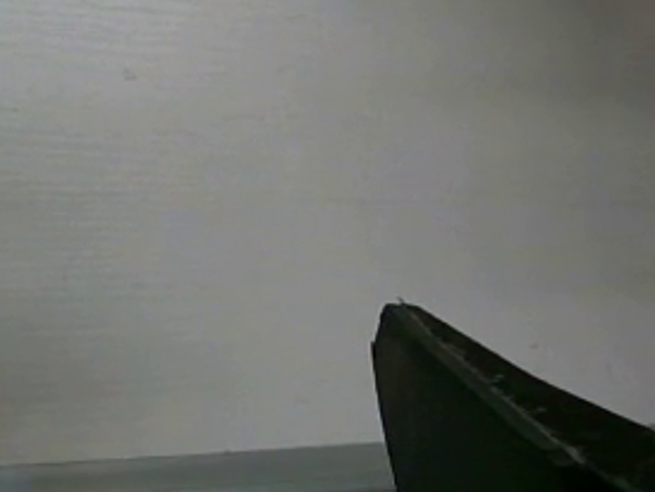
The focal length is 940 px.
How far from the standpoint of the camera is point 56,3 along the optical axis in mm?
275

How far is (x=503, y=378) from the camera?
11.4cm

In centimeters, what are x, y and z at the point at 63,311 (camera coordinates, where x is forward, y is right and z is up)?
(29.9, -8.6, -2.2)

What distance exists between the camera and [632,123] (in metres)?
0.376

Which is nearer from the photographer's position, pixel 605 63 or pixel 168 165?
pixel 168 165

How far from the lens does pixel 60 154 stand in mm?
286

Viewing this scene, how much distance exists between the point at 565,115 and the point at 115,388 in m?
0.190

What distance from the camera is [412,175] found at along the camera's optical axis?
0.342 metres

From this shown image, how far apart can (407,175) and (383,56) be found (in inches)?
1.70

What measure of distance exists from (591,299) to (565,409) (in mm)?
294

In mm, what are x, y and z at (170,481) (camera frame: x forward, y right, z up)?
(332, -56, -84)

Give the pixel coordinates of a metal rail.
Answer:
[190,486]

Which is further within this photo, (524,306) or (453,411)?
(524,306)

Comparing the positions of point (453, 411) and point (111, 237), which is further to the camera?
point (111, 237)

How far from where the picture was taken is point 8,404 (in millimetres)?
298

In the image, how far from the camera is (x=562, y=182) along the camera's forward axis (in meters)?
0.369

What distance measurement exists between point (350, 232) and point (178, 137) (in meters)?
0.072

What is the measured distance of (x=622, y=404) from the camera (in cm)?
40.8
